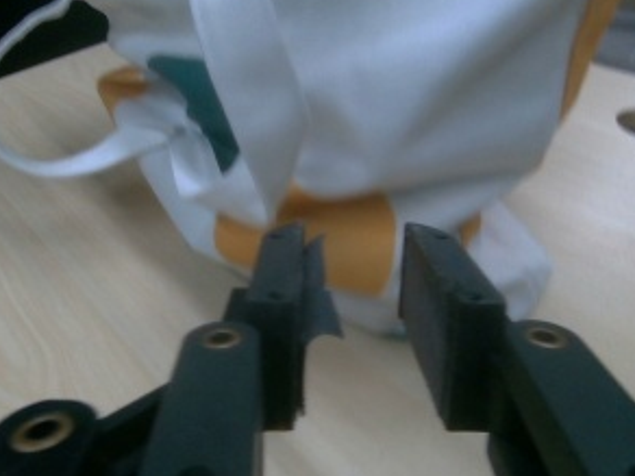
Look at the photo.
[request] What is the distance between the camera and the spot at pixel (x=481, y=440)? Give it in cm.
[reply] 20.2 centimeters
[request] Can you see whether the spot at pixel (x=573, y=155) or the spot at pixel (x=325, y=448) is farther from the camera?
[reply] the spot at pixel (x=573, y=155)
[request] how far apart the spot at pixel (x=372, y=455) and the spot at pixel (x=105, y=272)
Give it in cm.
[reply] 18.7 centimeters
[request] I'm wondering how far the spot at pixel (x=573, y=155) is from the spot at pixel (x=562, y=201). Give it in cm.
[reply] 5.1 centimeters
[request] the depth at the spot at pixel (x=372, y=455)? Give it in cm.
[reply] 20.1 centimeters
